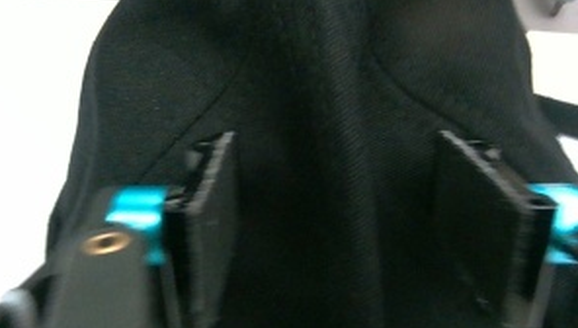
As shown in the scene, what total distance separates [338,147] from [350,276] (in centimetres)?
3.1

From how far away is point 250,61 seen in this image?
0.112m

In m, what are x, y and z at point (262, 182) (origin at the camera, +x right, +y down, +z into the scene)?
(-0.006, 0.004, 0.094)

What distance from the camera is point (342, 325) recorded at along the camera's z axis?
10.3 cm

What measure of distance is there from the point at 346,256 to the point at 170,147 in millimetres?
49

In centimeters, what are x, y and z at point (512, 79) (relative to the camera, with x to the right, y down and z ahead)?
(5.3, -2.0, 9.9)

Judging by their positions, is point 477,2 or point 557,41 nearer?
point 477,2

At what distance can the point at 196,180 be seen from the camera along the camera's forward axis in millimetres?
77

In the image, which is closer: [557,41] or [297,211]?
[297,211]

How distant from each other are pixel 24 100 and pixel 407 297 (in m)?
0.229

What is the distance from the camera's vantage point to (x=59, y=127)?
0.720 ft

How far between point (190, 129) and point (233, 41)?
0.031 metres

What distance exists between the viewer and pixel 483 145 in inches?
3.39

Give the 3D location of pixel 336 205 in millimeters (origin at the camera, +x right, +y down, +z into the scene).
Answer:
(12, 10, 104)

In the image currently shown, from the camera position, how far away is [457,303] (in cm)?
9.8

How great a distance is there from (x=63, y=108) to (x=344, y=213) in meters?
0.189

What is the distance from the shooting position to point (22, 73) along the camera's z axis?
0.252 metres

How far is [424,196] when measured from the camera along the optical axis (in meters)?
0.095

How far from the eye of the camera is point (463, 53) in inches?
3.84

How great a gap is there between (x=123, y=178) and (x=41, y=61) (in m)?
0.208

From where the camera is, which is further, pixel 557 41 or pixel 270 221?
pixel 557 41
